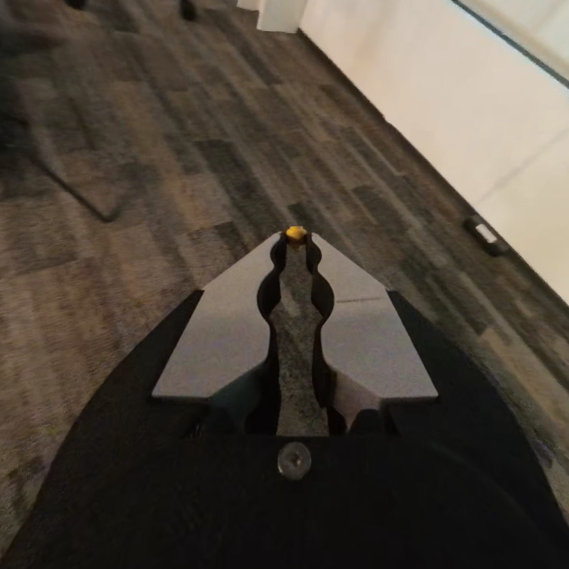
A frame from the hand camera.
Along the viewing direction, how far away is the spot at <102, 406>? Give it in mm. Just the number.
67
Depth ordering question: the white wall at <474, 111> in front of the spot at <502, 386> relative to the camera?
no
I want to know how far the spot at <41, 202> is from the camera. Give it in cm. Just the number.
102.6
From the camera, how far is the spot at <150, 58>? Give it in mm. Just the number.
1608
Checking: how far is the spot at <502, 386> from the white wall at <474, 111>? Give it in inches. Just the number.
61.0
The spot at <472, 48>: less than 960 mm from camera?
no
